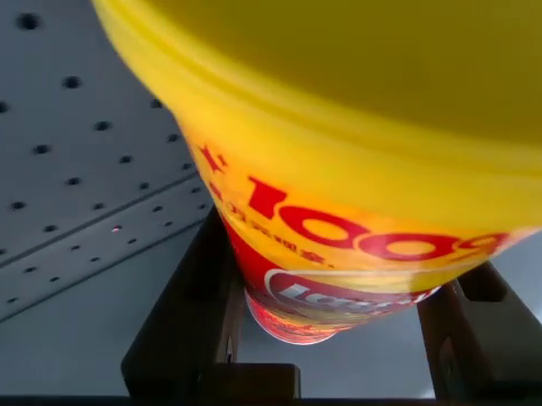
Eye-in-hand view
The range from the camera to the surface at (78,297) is 24.3 cm.
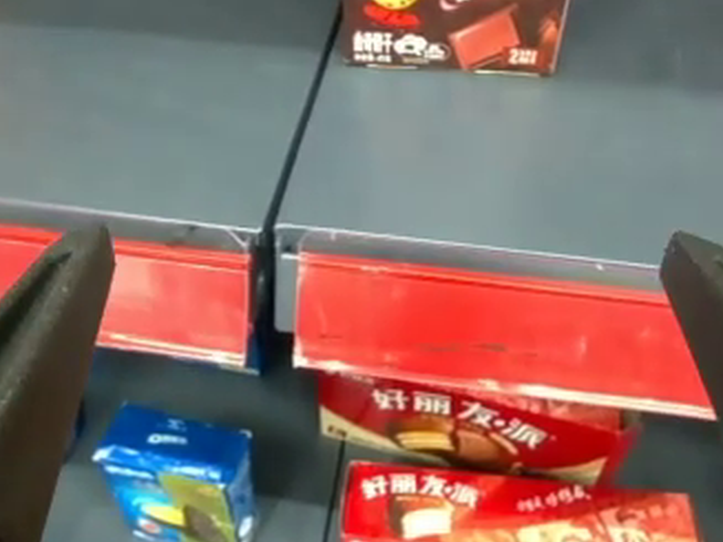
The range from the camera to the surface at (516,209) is 24.1 cm.
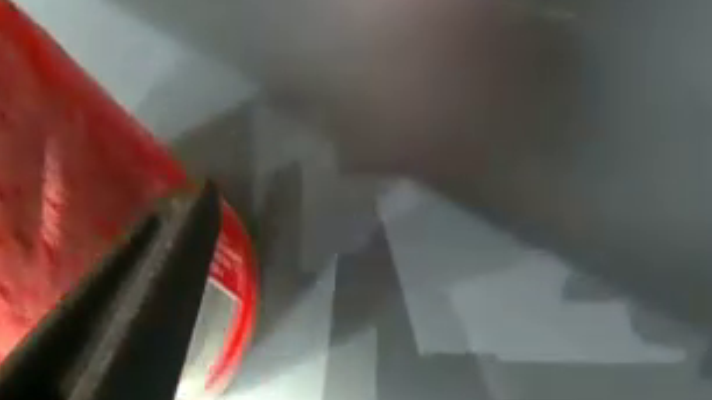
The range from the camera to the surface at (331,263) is 19.7 cm.
